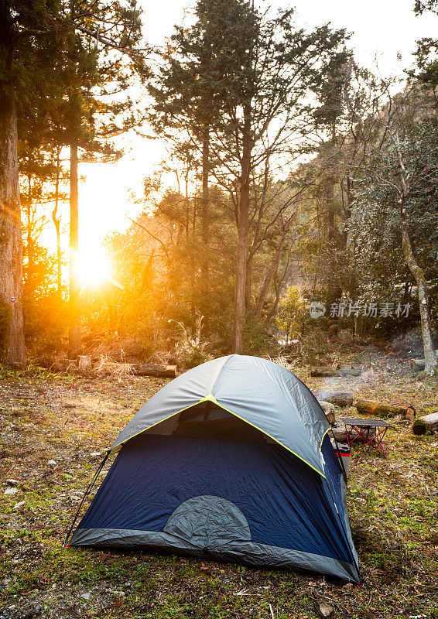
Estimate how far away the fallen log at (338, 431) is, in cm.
578.5
